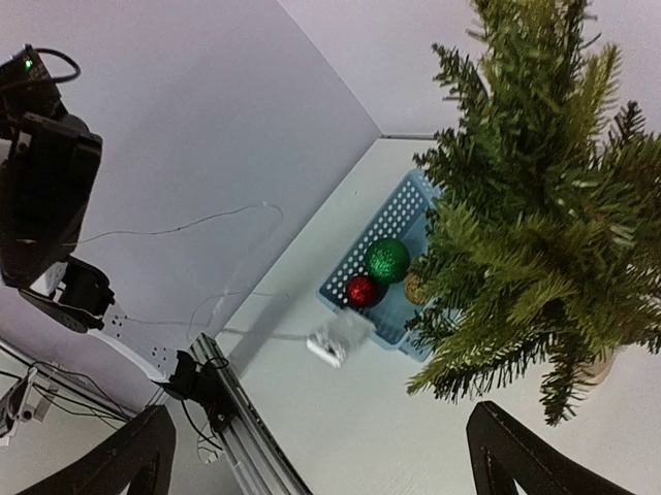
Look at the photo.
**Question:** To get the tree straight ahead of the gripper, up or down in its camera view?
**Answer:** Up

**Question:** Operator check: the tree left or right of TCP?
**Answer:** Right

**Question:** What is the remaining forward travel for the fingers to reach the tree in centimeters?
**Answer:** 7.0 cm

